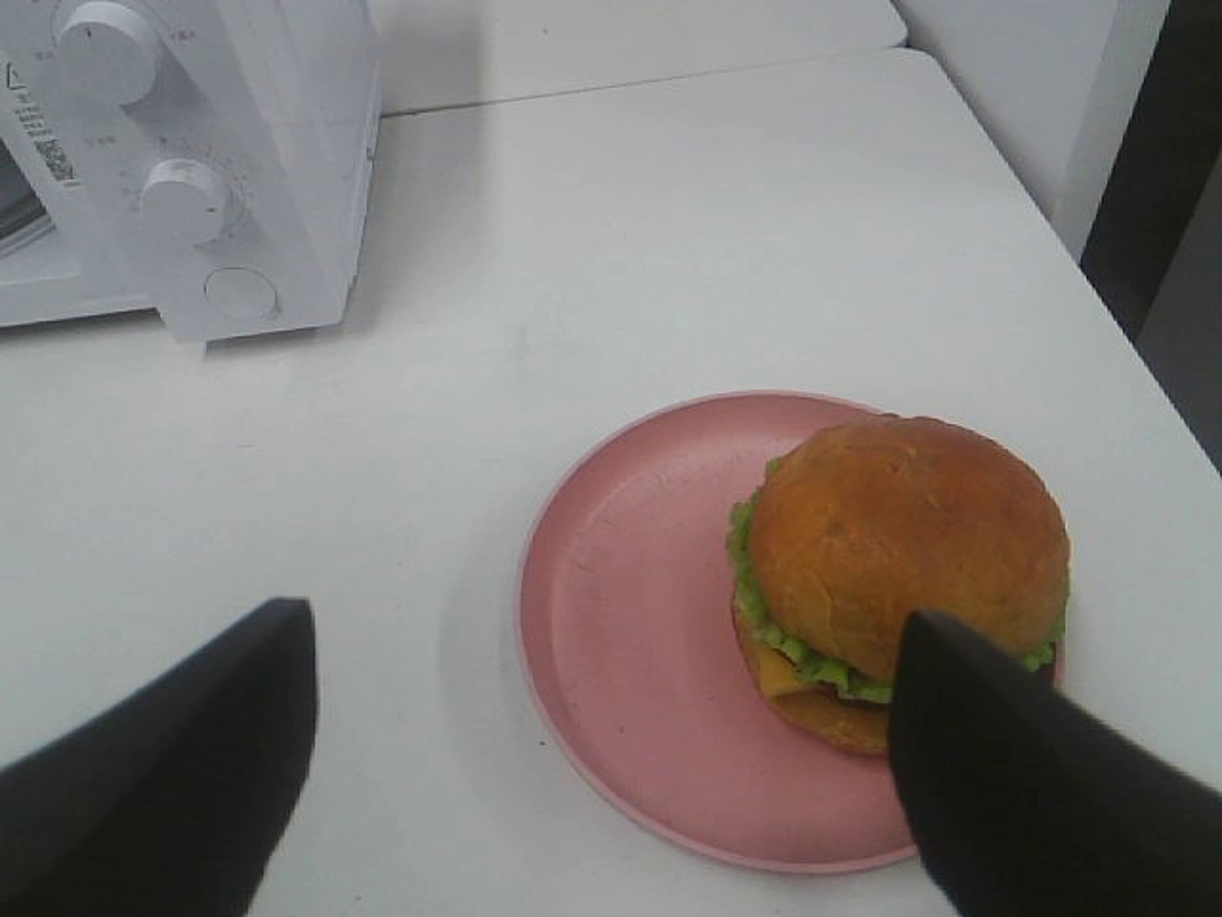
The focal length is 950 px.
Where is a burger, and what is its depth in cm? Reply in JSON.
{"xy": [896, 562], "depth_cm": 29.9}
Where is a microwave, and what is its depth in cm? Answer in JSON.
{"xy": [210, 163], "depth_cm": 44.9}
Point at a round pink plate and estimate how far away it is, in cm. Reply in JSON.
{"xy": [638, 631], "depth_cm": 38.7}
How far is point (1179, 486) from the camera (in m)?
0.417
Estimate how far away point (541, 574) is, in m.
0.395
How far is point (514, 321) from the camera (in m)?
0.531
